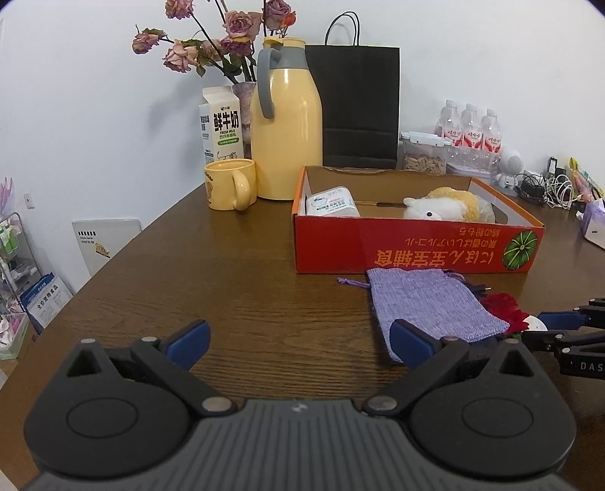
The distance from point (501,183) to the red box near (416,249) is 0.60 m.
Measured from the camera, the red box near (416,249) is 0.29 m away.
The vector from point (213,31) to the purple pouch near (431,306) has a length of 0.82 m.
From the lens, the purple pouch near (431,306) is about 0.23 m away.
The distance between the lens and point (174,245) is 0.39 m.
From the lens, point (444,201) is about 0.33 m away.
